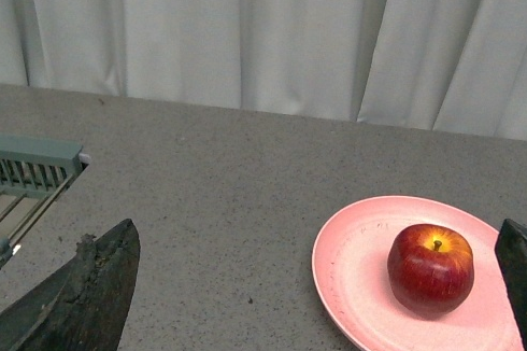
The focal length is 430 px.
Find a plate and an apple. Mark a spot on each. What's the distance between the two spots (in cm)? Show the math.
Plate: pixel (469, 348), depth ≈ 38.0 cm
Apple: pixel (430, 269), depth ≈ 36.7 cm
Gap across the image ≈ 8.4 cm
Depth gap = 38.0 - 36.7 = 1.3 cm
Total distance = √(gap across the image² + depth gap²) = √(8.4² + 1.3²) = 8.5 cm
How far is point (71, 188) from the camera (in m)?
0.550
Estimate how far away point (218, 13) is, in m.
0.654
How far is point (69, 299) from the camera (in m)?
0.072
